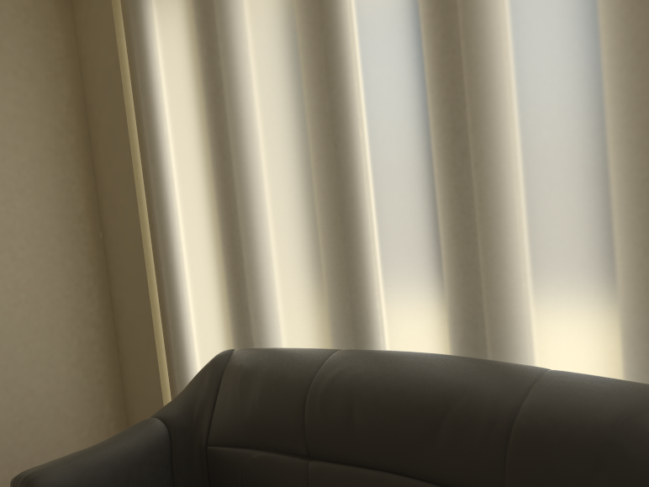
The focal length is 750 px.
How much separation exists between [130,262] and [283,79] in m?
1.37

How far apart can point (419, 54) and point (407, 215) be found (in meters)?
0.52

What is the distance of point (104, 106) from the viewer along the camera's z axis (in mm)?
3600

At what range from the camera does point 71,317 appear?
3.63m

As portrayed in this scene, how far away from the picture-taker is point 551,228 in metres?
2.15

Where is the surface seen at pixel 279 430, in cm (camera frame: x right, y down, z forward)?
(-15, 60, 239)

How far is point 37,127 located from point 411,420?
7.91 ft

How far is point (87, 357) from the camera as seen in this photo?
3688 millimetres

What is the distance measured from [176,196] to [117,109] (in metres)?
0.60

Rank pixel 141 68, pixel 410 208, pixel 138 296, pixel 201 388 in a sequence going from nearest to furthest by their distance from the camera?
pixel 410 208 → pixel 201 388 → pixel 141 68 → pixel 138 296

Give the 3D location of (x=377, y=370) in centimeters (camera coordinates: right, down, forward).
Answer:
(16, 38, 224)

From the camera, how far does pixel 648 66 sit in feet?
6.28

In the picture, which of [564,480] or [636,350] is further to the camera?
[636,350]

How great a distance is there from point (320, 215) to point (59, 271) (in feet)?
5.09

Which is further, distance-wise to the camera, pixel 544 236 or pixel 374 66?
pixel 374 66

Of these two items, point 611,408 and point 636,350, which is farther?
point 636,350

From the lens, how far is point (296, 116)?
275 centimetres

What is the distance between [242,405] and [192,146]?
1.19 m

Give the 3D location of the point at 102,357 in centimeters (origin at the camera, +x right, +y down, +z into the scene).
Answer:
(-113, 57, 375)

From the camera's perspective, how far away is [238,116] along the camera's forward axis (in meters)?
2.95

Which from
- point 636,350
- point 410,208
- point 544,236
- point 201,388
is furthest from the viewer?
point 201,388

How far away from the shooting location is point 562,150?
209 cm

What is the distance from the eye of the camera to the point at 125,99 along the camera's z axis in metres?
3.49
